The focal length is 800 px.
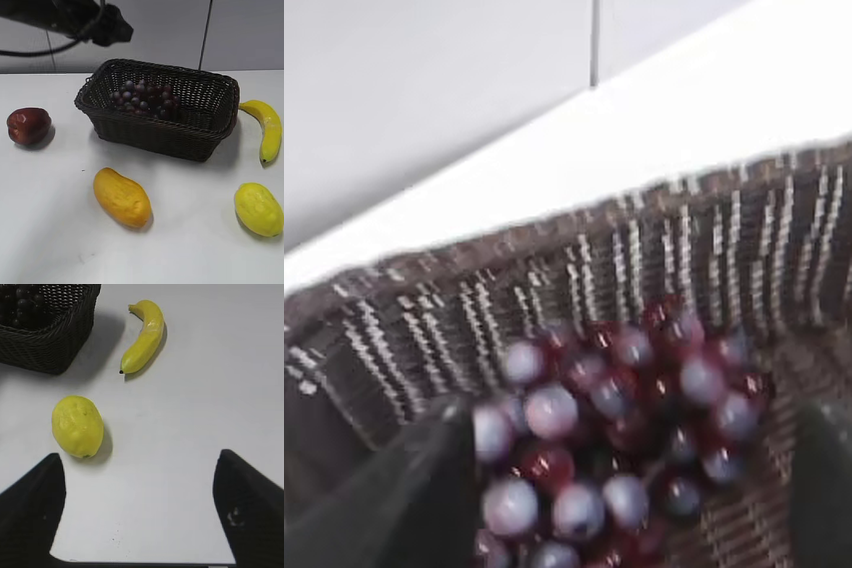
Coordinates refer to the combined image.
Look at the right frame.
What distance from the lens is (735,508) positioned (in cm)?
34.7

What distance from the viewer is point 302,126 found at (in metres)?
0.401

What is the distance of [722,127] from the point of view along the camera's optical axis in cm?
48.2

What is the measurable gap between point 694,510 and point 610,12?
0.961 ft

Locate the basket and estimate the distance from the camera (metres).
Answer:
(777, 236), 0.358 metres

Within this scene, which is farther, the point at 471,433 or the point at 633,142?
the point at 633,142

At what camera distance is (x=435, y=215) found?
0.437m

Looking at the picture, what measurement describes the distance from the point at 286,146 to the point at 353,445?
0.154m

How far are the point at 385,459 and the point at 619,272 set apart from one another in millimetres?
257

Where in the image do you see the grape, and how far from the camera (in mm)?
[614, 481], 344 mm

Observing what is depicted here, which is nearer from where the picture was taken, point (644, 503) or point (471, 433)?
point (471, 433)

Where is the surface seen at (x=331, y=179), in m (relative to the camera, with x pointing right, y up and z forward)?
(-0.126, 0.056, 0.434)

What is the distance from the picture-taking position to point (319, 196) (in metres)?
0.436

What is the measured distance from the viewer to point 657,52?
0.523 m

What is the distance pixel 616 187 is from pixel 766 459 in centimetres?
17.4

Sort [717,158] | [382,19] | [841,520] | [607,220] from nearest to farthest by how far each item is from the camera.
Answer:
[841,520], [607,220], [382,19], [717,158]

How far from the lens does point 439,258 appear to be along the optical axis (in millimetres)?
324

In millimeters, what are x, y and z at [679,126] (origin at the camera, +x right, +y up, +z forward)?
(69, 97, 482)

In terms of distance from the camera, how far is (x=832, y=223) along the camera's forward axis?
0.362 m
